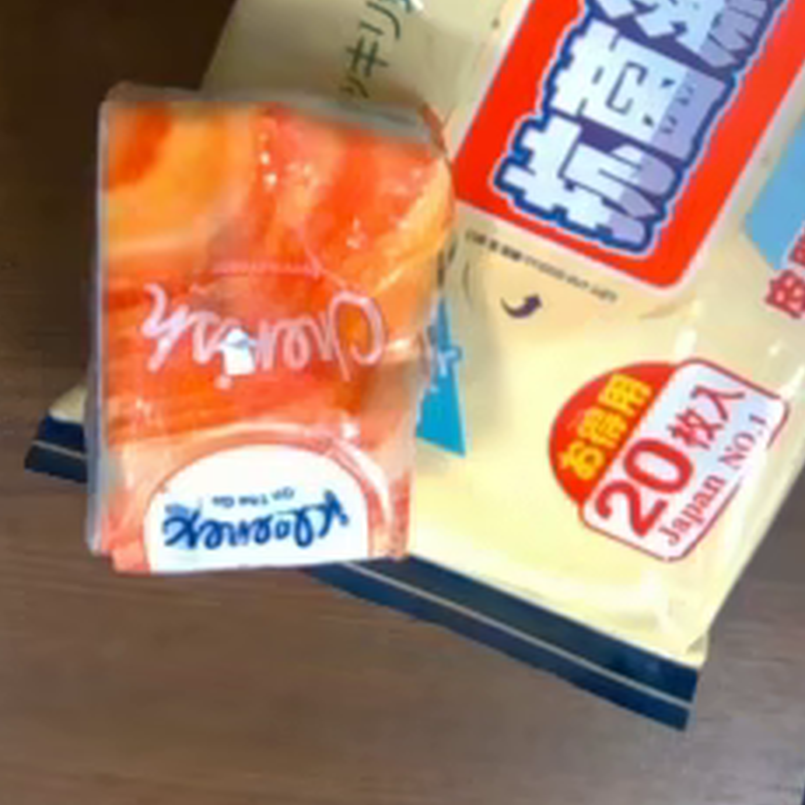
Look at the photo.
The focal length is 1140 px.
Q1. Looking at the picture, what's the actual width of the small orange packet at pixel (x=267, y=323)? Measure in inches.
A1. 2.1 inches.

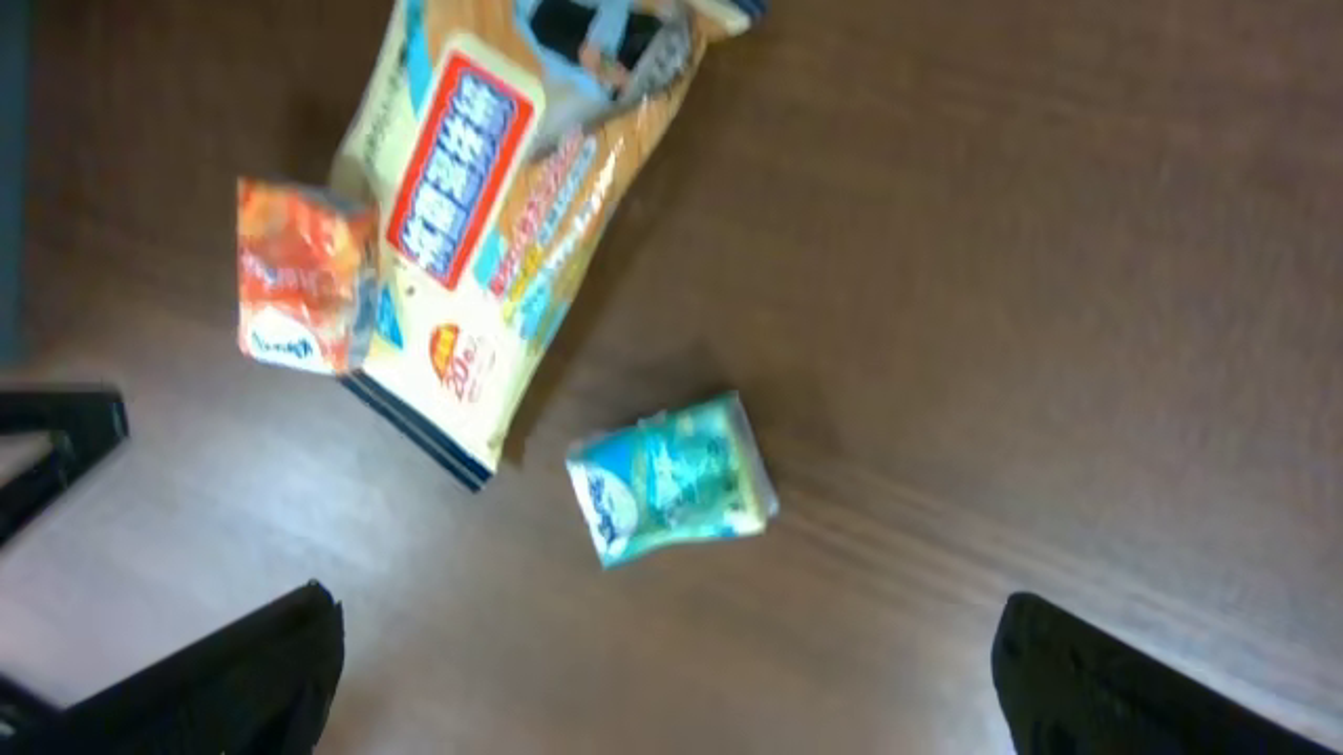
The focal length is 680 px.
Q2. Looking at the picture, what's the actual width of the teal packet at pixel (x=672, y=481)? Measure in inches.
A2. 2.0 inches.

